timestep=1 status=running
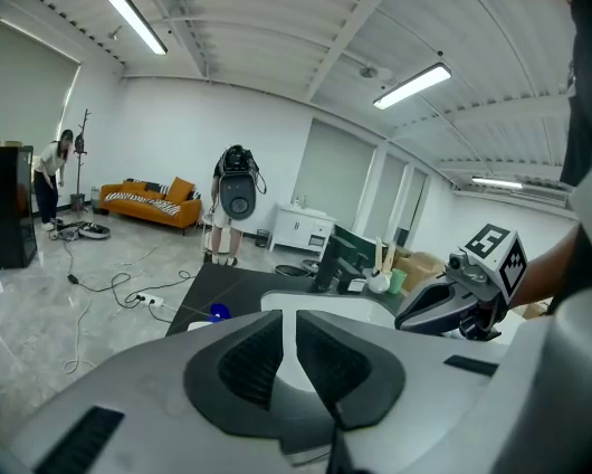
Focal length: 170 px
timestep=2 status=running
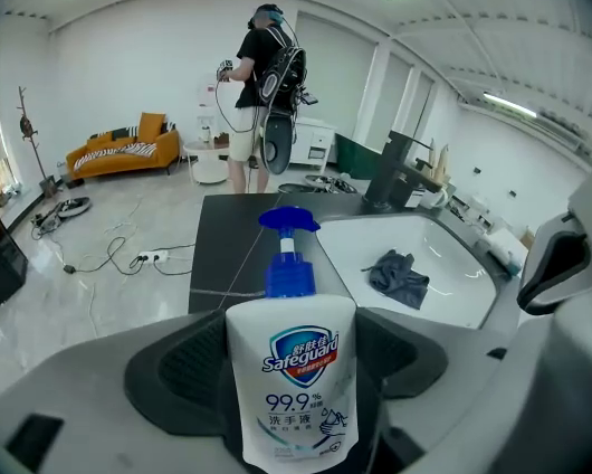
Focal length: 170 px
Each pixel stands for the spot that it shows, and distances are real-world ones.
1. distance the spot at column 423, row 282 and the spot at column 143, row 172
3.11 metres
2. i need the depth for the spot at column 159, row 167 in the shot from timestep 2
1.73 metres
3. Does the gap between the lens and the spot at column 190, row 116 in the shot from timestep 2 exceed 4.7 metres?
No
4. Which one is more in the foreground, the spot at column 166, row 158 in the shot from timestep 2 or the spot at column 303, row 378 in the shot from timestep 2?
The spot at column 303, row 378 in the shot from timestep 2
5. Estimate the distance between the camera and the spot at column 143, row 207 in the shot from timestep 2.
1.33 metres
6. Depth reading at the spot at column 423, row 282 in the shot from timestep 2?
0.40 metres
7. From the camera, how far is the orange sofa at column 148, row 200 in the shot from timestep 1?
2.14 metres
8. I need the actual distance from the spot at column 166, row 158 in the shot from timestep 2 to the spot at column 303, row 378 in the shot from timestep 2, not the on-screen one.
2.70 metres
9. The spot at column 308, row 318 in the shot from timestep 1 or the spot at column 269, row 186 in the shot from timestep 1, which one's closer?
The spot at column 308, row 318 in the shot from timestep 1
